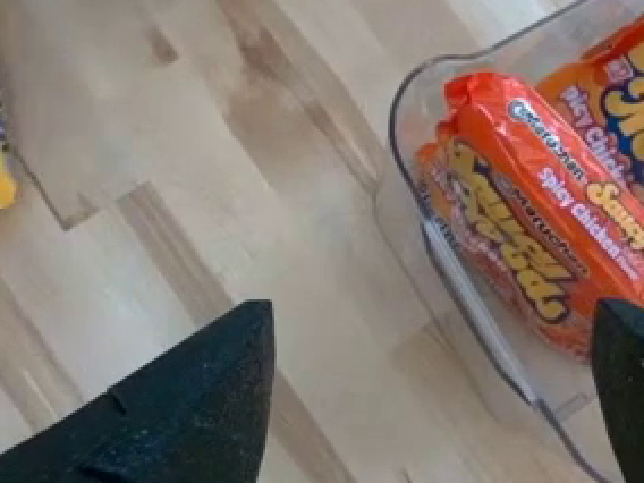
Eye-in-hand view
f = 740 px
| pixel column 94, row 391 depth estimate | 328 mm |
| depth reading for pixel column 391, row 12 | 370 mm |
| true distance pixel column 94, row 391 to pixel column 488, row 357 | 176 mm |
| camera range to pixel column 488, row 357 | 341 mm |
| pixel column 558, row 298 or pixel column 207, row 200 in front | pixel column 558, row 298 |
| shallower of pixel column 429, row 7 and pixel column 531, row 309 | pixel column 531, row 309 |
